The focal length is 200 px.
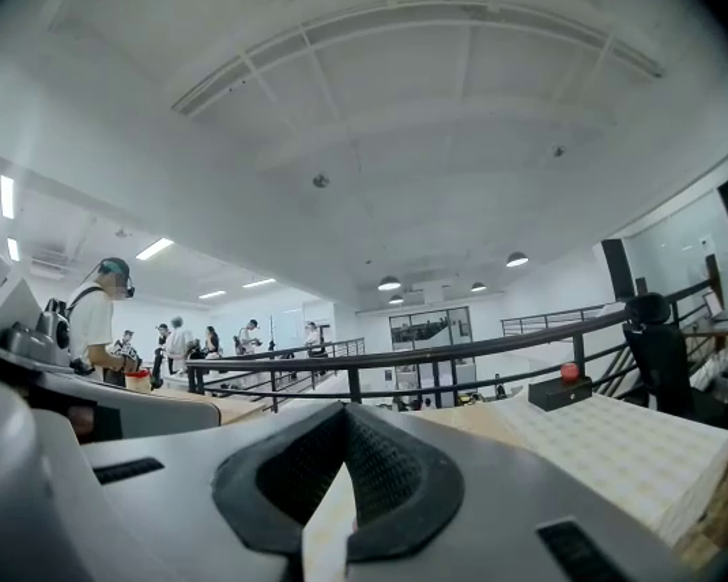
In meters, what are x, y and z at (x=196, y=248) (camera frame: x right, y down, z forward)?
(-1.996, -0.544, 2.000)

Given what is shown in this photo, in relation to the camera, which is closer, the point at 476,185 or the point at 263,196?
the point at 263,196

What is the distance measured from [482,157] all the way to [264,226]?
3705 mm

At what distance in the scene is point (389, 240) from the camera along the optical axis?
500.2cm

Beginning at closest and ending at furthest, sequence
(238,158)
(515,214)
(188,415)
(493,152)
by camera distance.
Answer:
(188,415)
(238,158)
(493,152)
(515,214)

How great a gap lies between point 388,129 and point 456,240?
3.598 meters

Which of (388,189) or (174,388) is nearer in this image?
(174,388)

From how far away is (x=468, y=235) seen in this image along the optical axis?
16.382ft

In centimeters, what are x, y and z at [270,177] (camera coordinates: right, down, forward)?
(-141.3, -177.5, 276.4)

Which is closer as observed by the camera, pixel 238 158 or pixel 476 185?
pixel 238 158

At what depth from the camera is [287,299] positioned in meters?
5.793

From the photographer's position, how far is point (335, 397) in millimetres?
1183

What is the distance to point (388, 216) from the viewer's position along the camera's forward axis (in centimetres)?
413.9

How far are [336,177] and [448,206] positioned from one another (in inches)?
91.52

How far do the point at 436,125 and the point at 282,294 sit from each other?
5439 millimetres

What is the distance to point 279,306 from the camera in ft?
18.858

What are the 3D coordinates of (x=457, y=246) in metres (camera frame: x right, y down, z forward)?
(2.632, -1.246, 5.505)

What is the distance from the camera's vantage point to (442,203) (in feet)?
12.628

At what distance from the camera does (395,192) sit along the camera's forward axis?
349.1 cm

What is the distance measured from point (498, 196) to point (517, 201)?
0.589 meters

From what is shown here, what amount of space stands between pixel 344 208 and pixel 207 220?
2384 mm

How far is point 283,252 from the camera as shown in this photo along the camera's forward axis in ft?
11.684

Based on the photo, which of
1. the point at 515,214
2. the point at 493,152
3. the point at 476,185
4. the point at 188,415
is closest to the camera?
the point at 188,415
